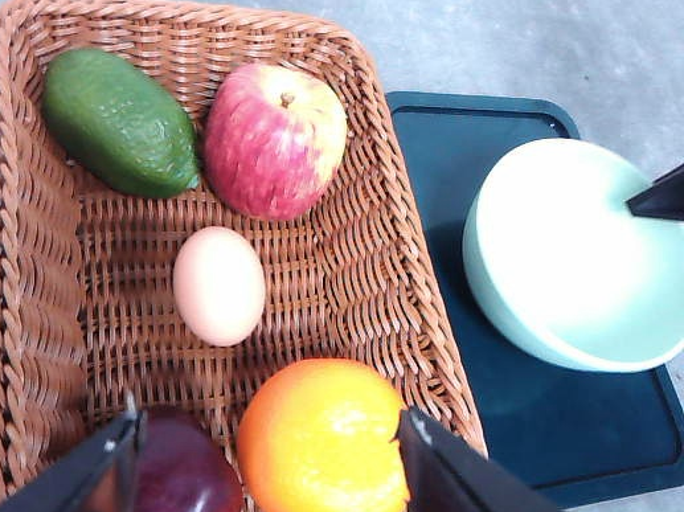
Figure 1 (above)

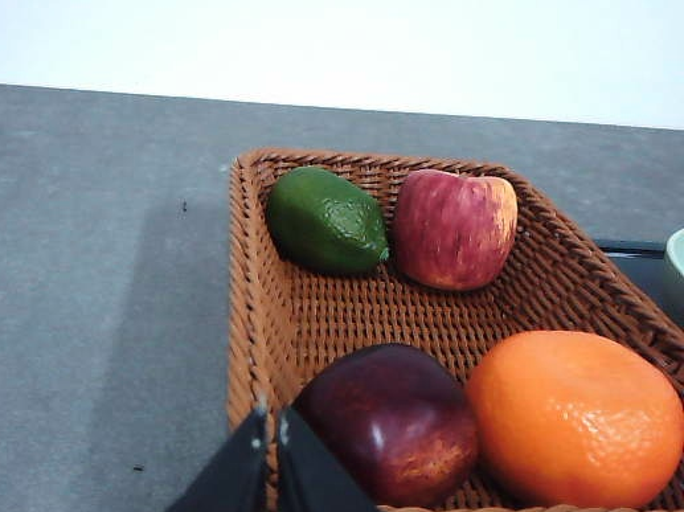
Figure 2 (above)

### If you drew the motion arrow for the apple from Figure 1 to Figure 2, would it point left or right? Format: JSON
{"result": "right"}

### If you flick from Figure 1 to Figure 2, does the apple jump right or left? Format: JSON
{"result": "right"}

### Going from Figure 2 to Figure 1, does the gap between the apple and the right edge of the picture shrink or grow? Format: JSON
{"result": "grow"}

